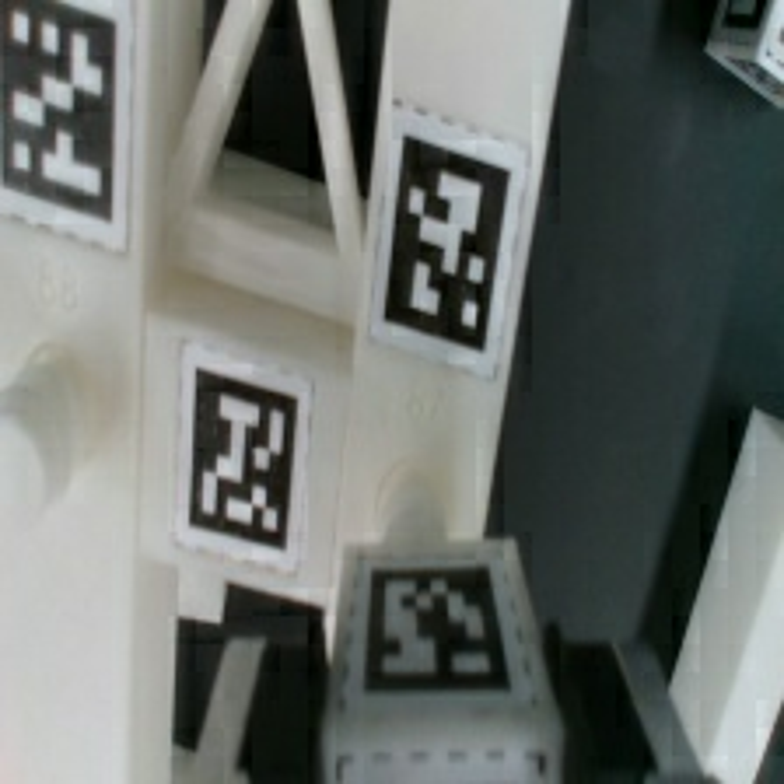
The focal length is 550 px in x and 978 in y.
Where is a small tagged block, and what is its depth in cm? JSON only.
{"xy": [243, 425], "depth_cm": 11.6}
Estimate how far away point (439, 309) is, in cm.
10.9
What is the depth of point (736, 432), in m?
0.220
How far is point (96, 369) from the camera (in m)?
0.113
